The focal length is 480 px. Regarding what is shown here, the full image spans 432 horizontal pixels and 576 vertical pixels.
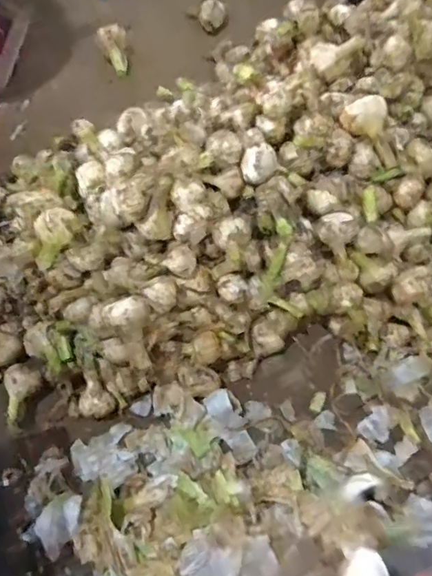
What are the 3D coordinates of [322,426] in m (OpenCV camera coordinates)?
(0.146, 0.191, 0.660)

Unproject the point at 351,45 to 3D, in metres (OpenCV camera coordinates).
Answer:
(0.194, -0.348, 0.683)

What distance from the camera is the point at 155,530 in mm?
560

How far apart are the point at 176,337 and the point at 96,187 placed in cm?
23.6

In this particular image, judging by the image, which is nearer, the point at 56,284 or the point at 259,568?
the point at 259,568

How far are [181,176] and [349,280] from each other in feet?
0.909

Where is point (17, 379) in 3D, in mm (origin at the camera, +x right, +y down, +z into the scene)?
(-279, 129, 678)

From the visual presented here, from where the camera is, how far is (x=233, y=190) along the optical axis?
2.131ft

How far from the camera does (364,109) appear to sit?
25.81 inches

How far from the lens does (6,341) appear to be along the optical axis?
715mm

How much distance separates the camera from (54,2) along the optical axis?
1.058 m

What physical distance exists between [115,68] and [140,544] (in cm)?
87.6

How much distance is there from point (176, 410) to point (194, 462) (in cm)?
7.7

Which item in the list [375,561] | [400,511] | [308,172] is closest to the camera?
[375,561]

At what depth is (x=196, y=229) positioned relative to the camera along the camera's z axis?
2.046ft

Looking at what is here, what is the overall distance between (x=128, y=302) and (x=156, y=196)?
5.76 inches

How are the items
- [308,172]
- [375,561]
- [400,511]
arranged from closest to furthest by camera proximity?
1. [375,561]
2. [400,511]
3. [308,172]

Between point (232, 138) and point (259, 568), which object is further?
point (232, 138)

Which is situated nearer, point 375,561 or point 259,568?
point 375,561

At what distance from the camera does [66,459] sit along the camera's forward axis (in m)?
0.660

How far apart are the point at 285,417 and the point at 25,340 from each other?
394 mm

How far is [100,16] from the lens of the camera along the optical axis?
111.0cm

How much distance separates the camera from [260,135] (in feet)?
2.193
